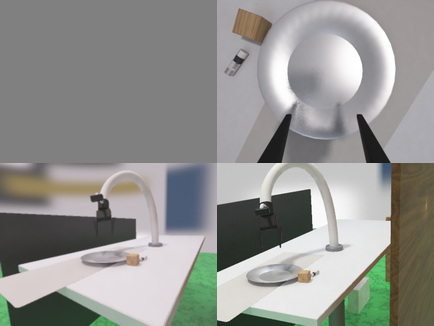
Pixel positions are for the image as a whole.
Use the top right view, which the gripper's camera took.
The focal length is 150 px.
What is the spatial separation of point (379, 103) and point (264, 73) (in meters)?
0.192

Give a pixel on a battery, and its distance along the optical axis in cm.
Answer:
(236,62), 24.6 cm

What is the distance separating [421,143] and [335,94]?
0.537ft

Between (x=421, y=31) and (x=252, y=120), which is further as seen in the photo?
(x=252, y=120)

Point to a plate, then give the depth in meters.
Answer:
[325,68], 0.241 meters

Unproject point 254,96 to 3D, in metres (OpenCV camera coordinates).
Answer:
(-0.128, 0.028, 0.262)

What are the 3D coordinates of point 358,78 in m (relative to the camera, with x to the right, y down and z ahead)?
(0.054, -0.005, 0.237)

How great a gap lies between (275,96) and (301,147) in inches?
4.07

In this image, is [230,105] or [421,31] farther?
[230,105]

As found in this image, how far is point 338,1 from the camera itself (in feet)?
0.718

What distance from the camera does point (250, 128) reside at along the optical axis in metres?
0.267

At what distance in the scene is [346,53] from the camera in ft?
0.774

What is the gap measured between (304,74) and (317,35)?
0.067m

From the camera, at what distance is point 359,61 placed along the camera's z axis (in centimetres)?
23.5

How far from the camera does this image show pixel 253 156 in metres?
0.270

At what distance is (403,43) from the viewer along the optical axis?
231 mm

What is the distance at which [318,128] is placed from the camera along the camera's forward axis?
0.240 m

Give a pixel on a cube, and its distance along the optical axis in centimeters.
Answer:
[251, 26], 21.4 centimeters

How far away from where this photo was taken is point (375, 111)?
0.228 meters

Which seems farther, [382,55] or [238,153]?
[238,153]
